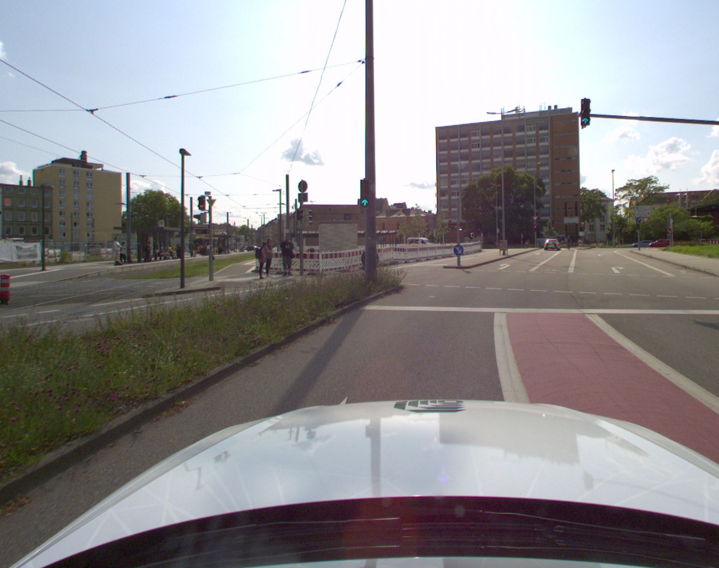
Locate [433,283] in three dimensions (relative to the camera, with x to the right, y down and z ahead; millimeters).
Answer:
(2607, -28, 14487)

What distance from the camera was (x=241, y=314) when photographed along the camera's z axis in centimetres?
698

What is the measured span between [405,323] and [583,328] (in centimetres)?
311

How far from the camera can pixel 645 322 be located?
7280mm

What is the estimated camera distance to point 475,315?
840 cm

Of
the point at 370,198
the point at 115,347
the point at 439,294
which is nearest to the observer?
the point at 115,347

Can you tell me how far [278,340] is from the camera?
20.5 ft

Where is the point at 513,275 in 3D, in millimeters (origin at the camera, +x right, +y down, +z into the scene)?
(6566, -341, 17160)

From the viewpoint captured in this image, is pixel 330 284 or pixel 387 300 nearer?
pixel 330 284

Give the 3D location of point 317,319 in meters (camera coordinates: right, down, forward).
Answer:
(-0.65, 0.58, 7.46)

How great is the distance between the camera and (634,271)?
60.2 ft

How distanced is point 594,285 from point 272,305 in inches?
424

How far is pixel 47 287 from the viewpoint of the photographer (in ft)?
61.7

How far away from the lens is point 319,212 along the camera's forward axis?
68004 millimetres

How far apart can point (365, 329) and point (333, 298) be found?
200 centimetres

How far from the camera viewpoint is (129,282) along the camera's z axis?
2032 centimetres

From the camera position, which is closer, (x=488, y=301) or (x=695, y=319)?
(x=695, y=319)

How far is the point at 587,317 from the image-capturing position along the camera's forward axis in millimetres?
7907

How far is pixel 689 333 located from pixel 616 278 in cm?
1009

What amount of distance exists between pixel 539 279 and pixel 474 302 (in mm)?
6649

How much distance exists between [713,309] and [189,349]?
1018cm

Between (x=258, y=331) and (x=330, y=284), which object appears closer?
(x=258, y=331)

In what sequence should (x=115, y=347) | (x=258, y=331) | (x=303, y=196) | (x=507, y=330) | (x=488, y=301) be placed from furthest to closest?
(x=303, y=196), (x=488, y=301), (x=507, y=330), (x=258, y=331), (x=115, y=347)
